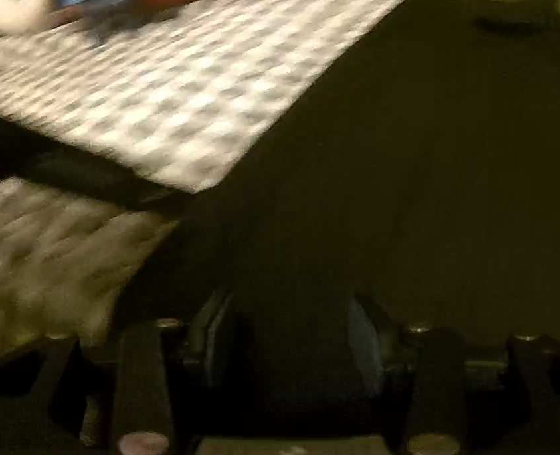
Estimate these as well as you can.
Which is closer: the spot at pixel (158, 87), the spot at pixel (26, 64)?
Going with the spot at pixel (158, 87).

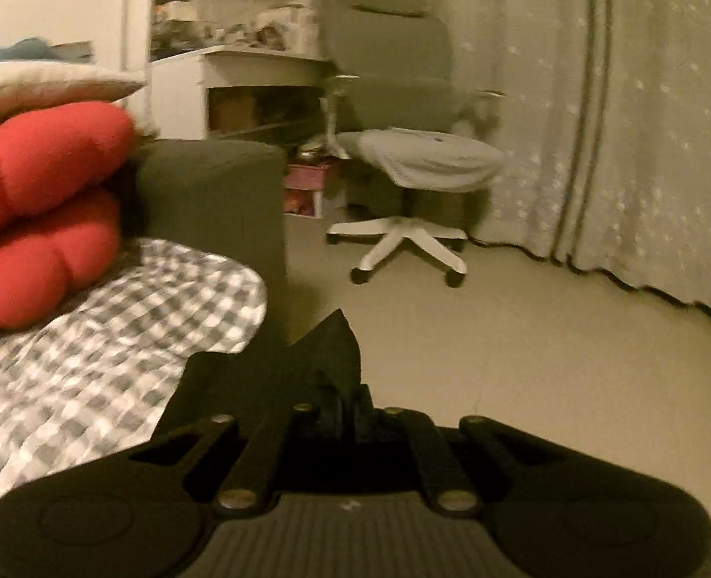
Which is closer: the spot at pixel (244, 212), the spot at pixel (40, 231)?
Going with the spot at pixel (40, 231).

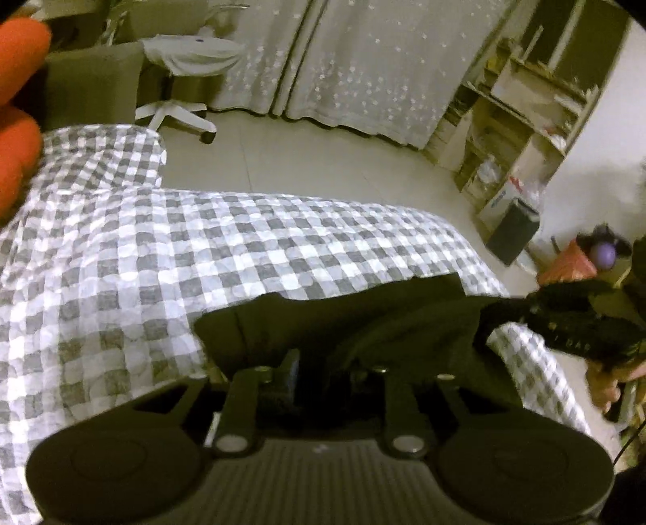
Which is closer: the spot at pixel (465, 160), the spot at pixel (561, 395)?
Going with the spot at pixel (561, 395).

